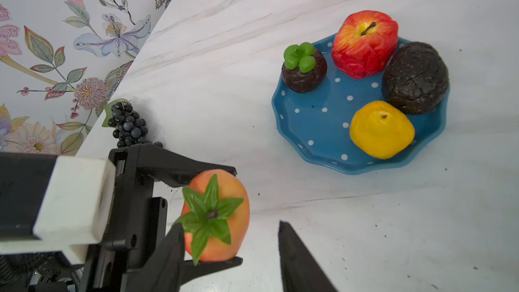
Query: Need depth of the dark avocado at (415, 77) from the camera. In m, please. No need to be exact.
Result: Approximately 0.22 metres.
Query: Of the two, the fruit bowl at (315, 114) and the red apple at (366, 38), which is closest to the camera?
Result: The red apple.
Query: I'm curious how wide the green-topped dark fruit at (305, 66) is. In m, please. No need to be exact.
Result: Approximately 0.06 metres.
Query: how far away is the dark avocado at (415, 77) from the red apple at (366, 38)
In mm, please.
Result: Approximately 63 millimetres.
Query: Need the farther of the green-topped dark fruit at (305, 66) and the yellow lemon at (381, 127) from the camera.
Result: The green-topped dark fruit.
